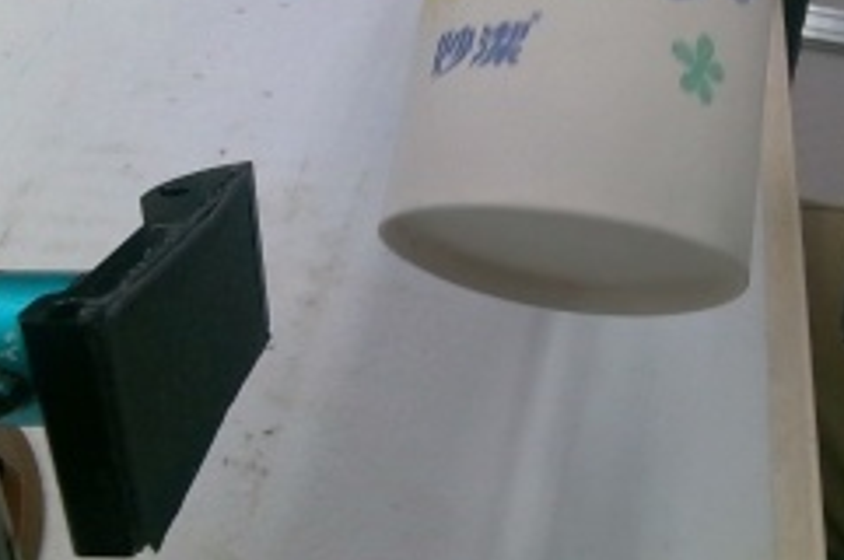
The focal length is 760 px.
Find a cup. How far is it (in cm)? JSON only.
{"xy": [576, 180], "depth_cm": 9.5}
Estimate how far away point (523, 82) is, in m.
0.099
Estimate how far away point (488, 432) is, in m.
0.222
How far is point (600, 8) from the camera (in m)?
0.099
